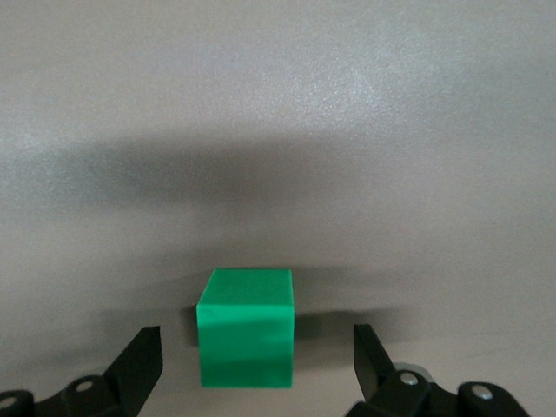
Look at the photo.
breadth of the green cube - 1.4 inches
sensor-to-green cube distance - 4.8 inches
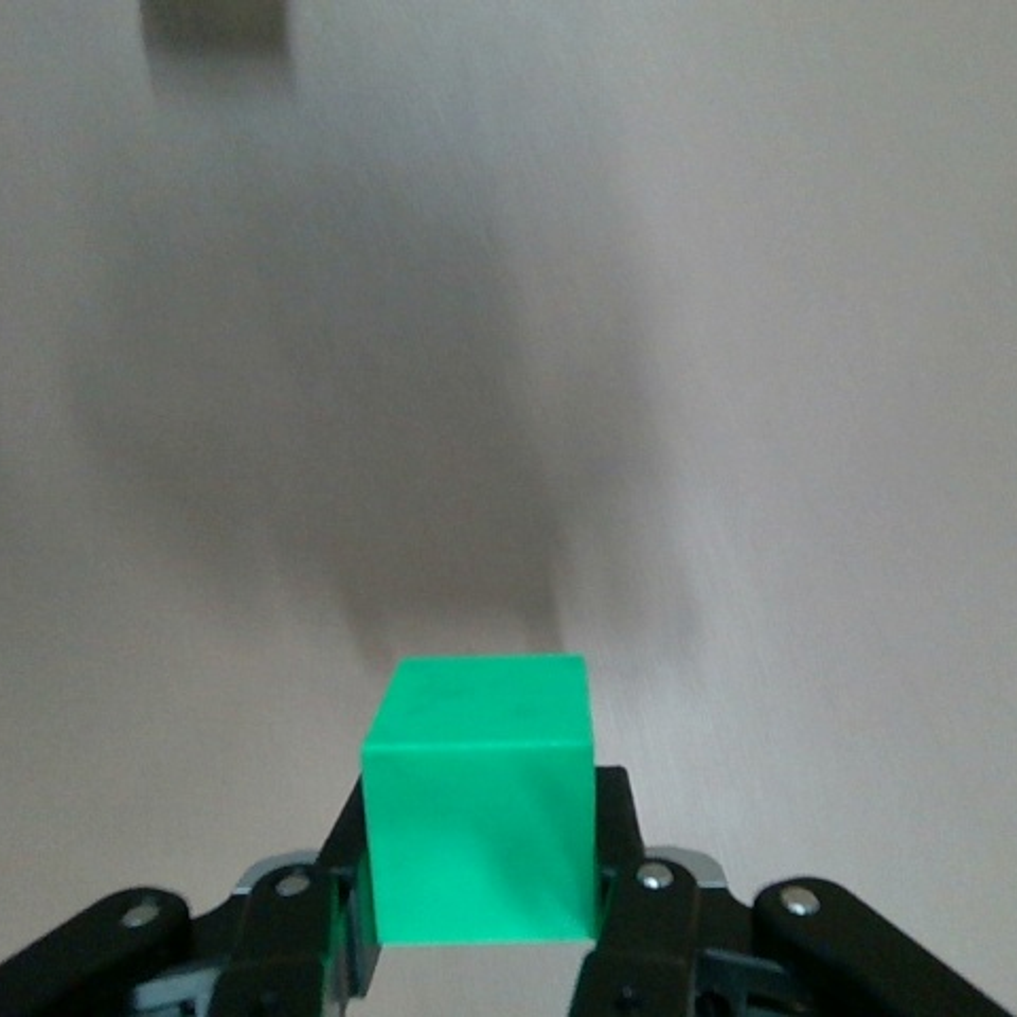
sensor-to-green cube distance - 4.9 inches
